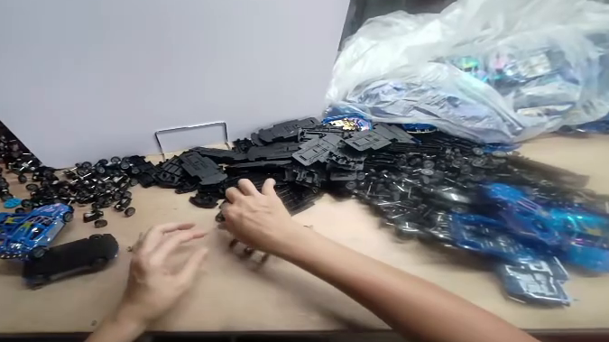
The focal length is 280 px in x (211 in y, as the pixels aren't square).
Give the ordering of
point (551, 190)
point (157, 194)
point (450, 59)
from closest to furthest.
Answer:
point (157, 194)
point (551, 190)
point (450, 59)

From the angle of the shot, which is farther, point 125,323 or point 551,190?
point 551,190

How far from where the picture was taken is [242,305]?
32.4cm

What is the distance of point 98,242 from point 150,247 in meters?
0.139

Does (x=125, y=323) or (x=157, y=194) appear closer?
(x=125, y=323)

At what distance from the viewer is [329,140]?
0.588 m

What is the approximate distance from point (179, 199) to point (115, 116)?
28.9cm

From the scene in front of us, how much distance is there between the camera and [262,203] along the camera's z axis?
349 millimetres

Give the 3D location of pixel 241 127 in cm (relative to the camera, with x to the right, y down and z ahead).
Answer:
(-14.1, -12.6, 61.4)

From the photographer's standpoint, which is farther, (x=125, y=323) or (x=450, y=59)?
(x=450, y=59)

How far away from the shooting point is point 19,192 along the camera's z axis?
418 millimetres

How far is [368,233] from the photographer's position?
1.554 ft

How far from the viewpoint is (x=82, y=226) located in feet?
1.245

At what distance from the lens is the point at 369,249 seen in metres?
0.448

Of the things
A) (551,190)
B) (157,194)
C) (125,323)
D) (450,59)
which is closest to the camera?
(125,323)

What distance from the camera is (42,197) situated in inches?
16.13

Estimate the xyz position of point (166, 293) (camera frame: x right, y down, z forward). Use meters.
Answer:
(-0.141, 0.171, 0.252)

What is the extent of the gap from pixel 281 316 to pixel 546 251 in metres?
0.373

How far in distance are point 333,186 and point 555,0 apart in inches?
31.04

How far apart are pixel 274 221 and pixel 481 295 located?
0.979 feet

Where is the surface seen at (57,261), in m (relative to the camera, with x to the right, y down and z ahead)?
(-0.333, 0.163, 0.293)

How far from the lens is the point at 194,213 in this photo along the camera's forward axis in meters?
0.437

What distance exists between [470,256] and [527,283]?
2.56 inches
